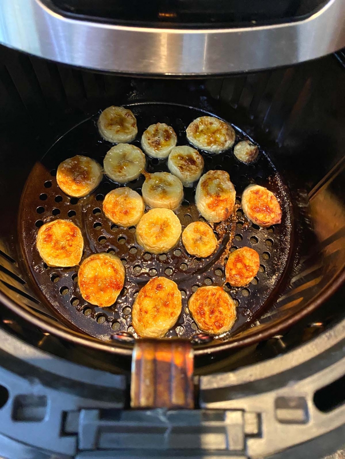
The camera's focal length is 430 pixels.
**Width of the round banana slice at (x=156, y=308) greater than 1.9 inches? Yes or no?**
No.

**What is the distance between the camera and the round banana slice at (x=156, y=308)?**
The round banana slice at (x=156, y=308) sits about 10.6 inches away.

